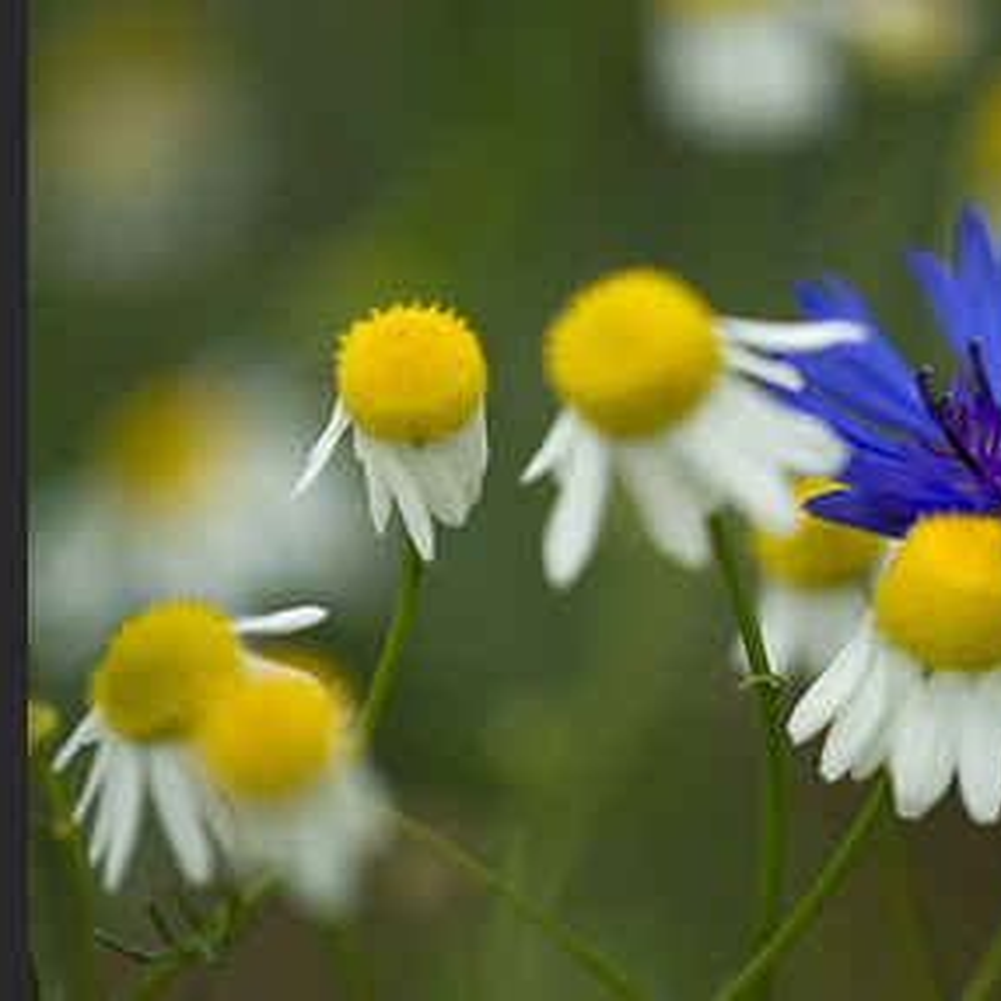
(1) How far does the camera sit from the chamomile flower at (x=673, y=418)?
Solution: 18.2 cm
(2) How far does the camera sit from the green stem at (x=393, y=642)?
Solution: 19.1 cm
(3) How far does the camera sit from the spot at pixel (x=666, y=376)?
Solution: 18.1 cm
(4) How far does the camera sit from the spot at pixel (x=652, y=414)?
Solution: 18.1 cm
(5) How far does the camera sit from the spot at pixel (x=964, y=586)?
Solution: 18.7 cm
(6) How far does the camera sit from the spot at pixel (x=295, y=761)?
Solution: 17.3 cm
